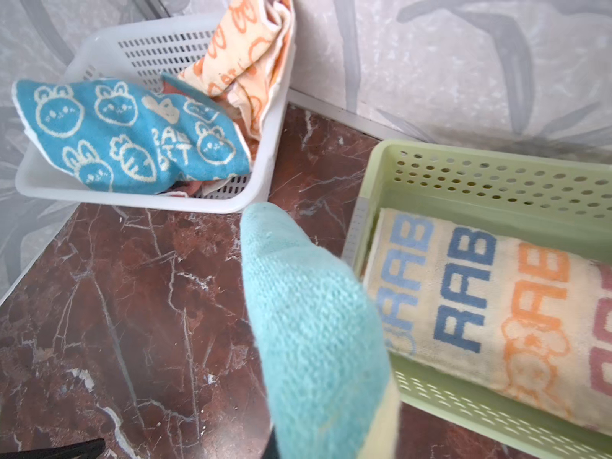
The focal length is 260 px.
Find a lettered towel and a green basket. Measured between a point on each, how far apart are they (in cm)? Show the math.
Lettered towel: pixel (564, 330), depth ≈ 23.4 cm
Green basket: pixel (602, 212), depth ≈ 24.8 cm
Offset across the image ≈ 11.2 cm
Depth offset = 24.8 − 23.4 = 1.4 cm
Distance = √(offset across the image² + depth offset²) = √(11.2² + 1.4²) = 11.3 cm
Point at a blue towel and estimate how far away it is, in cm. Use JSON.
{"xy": [131, 139], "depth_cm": 32.2}
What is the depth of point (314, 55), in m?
0.355
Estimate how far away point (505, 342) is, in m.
0.245
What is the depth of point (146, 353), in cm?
34.1
